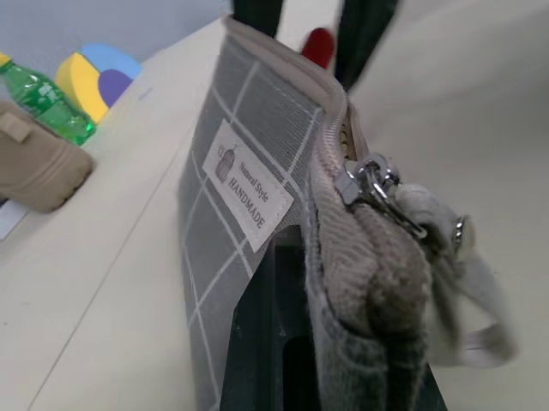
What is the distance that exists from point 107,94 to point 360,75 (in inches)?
24.70

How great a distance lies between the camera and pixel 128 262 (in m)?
0.241

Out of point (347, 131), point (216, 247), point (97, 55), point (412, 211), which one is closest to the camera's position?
point (412, 211)

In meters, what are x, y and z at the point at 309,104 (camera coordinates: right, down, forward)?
(0.011, -0.031, 0.101)

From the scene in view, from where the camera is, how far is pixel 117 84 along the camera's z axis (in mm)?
651

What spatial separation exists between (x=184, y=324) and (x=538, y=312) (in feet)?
0.464

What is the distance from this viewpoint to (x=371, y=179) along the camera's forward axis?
66mm

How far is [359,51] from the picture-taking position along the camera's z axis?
0.394 feet

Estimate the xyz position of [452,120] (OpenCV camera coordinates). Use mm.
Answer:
(88, -42, 163)

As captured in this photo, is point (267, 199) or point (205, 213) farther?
point (205, 213)

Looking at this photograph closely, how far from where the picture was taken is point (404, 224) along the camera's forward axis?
6.1 centimetres

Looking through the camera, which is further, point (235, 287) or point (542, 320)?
point (235, 287)

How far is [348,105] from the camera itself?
0.092m

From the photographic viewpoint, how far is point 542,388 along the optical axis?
0.272 ft

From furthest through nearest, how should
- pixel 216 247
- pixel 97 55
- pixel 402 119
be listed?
pixel 97 55
pixel 402 119
pixel 216 247

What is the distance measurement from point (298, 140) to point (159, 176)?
9.10 inches

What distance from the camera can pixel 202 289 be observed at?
15.6 cm

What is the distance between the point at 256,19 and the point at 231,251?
0.332 feet

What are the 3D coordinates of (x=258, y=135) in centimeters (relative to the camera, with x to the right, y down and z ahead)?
(-0.5, -2.6, 12.5)

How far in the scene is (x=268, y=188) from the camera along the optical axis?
11.7 centimetres

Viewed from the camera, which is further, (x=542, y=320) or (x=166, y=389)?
(x=166, y=389)

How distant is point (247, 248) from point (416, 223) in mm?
70

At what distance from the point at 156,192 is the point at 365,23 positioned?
0.733 feet
